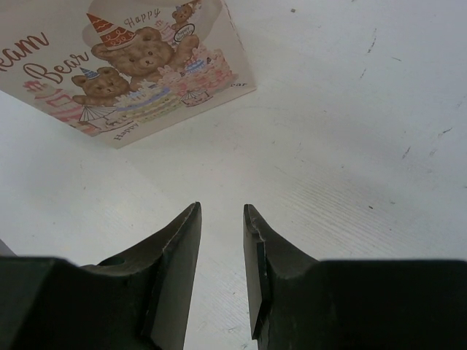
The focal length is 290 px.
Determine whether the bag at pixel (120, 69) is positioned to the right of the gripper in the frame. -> no
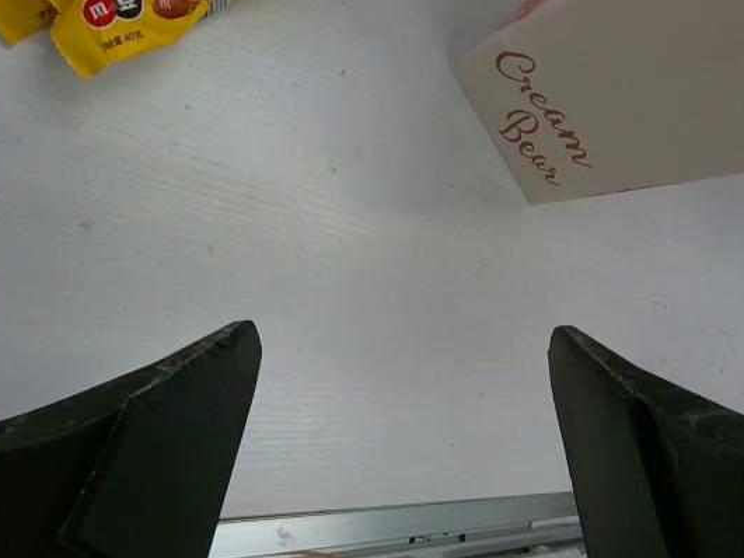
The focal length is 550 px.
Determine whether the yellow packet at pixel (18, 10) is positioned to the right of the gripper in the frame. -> no
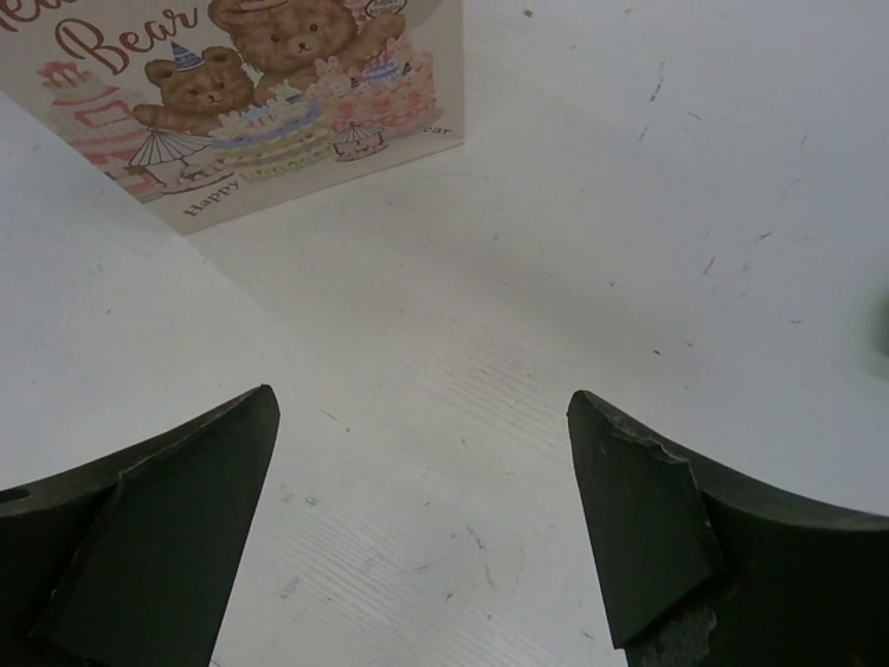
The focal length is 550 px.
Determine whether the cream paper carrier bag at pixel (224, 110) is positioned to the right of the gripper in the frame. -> no
